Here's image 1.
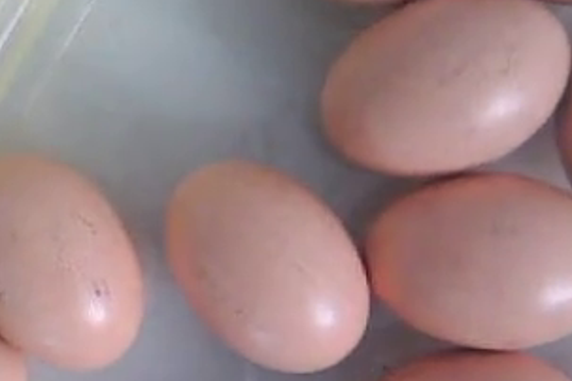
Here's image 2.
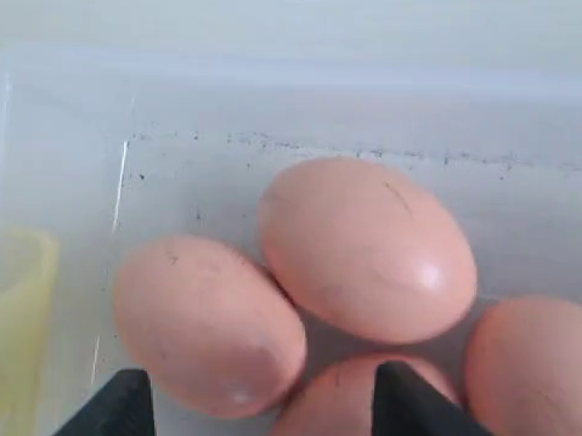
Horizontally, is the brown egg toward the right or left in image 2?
left
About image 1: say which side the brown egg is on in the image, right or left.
right
